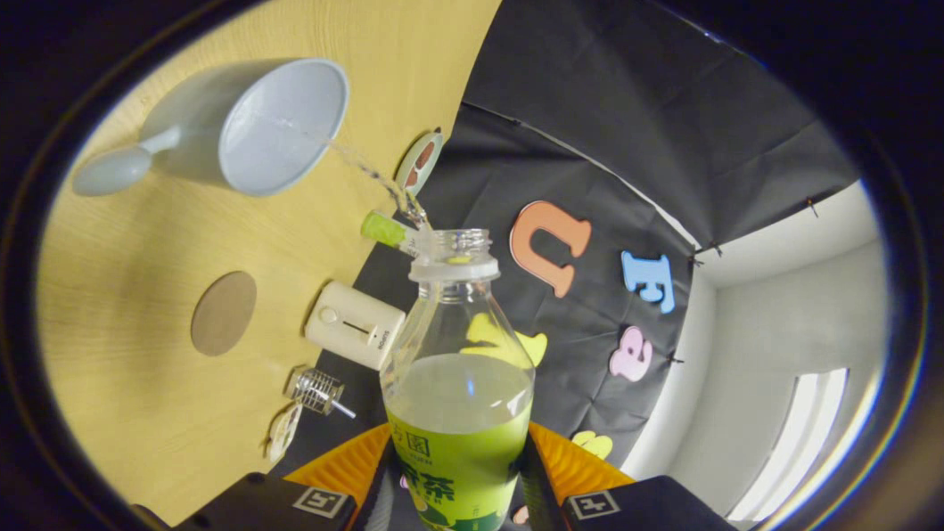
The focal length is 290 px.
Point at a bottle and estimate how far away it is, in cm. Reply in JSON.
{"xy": [455, 379], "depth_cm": 9.5}
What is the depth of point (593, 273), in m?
0.95
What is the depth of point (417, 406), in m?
0.09
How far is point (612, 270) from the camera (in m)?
0.97
